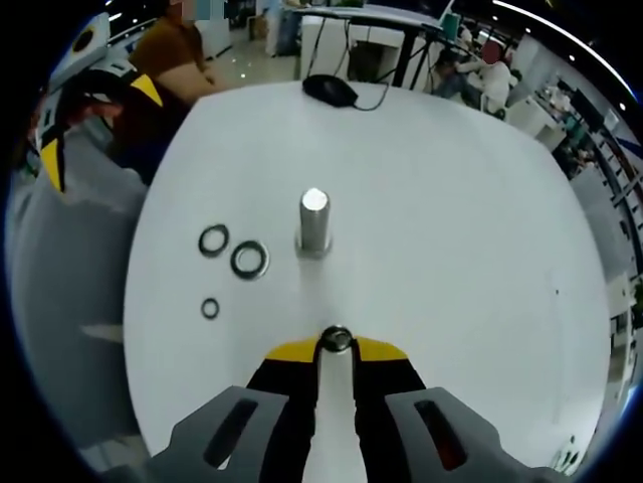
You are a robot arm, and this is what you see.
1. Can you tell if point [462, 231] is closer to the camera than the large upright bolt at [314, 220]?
no
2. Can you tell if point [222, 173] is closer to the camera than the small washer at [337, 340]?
no
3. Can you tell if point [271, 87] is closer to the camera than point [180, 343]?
no
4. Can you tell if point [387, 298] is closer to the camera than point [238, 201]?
yes
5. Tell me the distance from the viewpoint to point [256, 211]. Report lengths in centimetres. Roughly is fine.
20
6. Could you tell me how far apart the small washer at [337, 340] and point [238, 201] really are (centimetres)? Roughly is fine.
17
